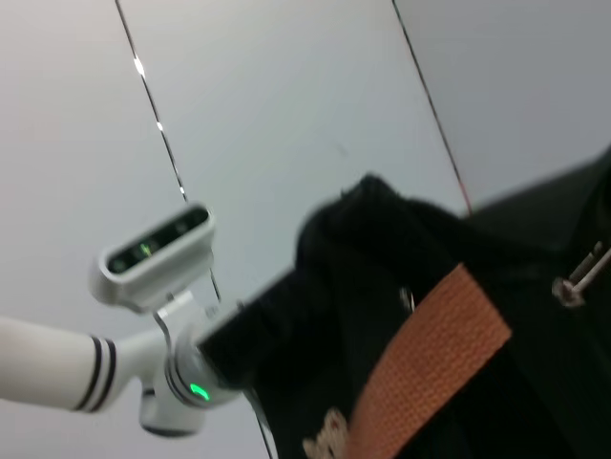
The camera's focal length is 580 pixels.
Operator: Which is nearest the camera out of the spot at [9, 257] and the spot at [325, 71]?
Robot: The spot at [9, 257].
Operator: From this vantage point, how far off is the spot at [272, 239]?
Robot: 80.1 centimeters.
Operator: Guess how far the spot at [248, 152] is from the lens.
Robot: 81.4 centimeters.
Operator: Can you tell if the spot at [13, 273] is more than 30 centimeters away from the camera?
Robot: Yes.
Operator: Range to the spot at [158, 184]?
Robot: 77.8 centimeters.
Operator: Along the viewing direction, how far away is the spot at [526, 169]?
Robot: 74.2 centimeters.
